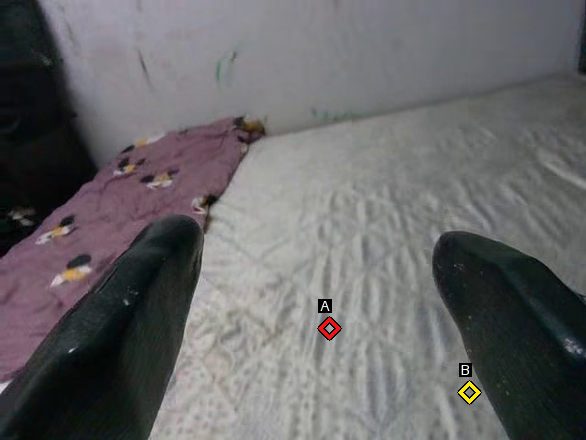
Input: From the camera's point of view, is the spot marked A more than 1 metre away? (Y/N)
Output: N
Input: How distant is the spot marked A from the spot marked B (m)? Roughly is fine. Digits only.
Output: 0.19
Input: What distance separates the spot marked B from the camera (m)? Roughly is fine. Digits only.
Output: 0.40
